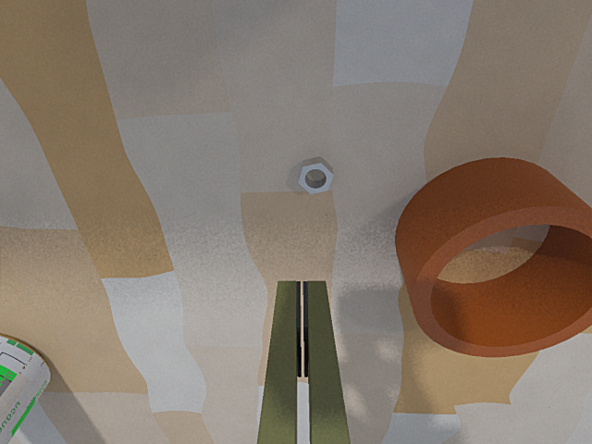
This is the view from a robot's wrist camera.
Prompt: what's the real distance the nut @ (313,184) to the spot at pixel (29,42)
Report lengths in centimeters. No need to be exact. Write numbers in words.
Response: fifteen centimetres

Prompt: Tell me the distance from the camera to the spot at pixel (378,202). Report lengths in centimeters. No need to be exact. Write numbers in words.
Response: twenty centimetres

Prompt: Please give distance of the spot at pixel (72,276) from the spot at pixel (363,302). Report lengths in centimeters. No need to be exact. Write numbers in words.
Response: nineteen centimetres

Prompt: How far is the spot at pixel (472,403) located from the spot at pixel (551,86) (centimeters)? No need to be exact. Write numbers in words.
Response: twenty-five centimetres

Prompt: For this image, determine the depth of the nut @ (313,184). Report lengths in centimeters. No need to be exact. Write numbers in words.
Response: twenty centimetres

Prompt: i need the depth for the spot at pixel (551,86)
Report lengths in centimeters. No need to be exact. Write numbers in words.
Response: seventeen centimetres

